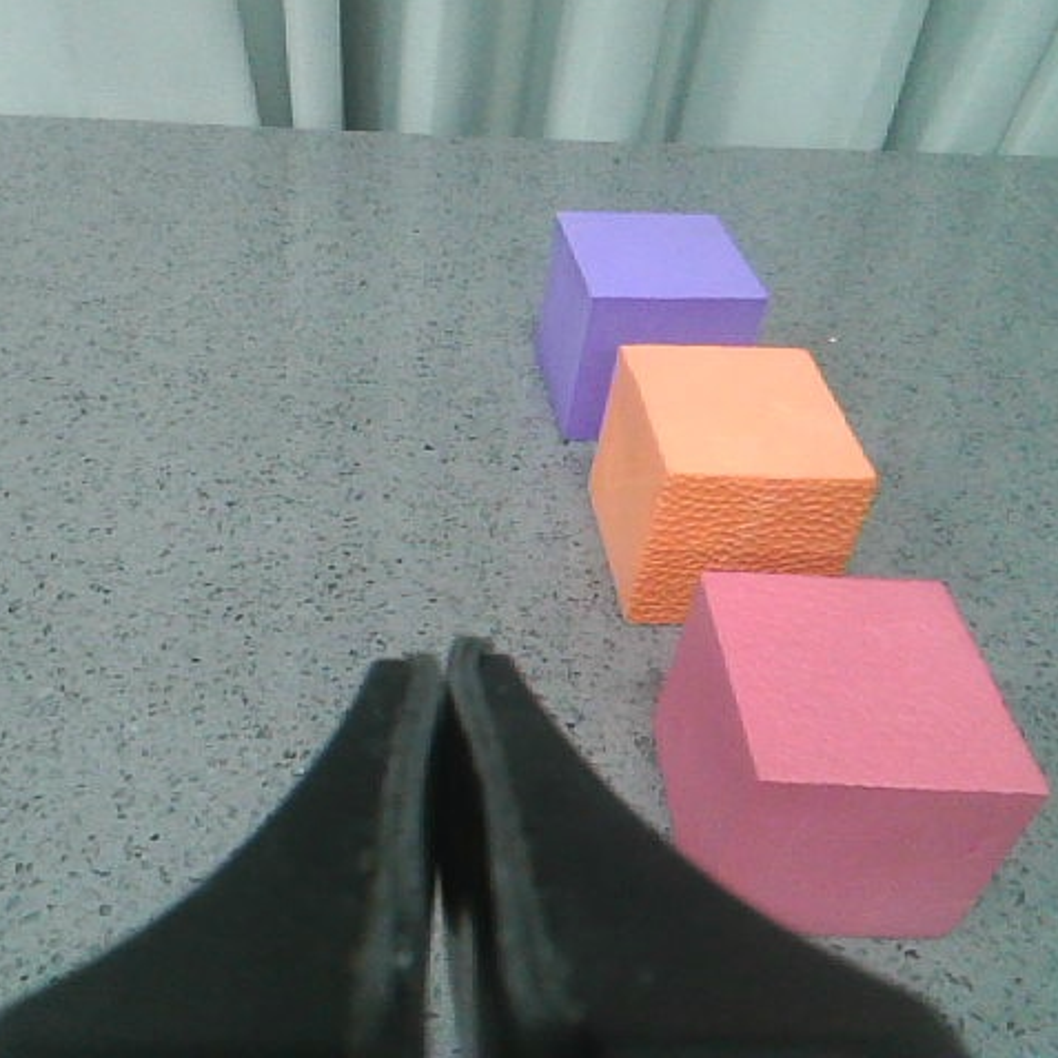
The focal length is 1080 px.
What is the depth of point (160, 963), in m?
0.063
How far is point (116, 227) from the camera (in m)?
0.488
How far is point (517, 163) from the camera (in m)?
0.573
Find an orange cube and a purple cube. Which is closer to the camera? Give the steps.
Orange cube: pixel (730, 460), depth ≈ 29.3 cm
Purple cube: pixel (637, 276), depth ≈ 36.7 cm
Depths: 29.3 < 36.7
Answer: orange cube
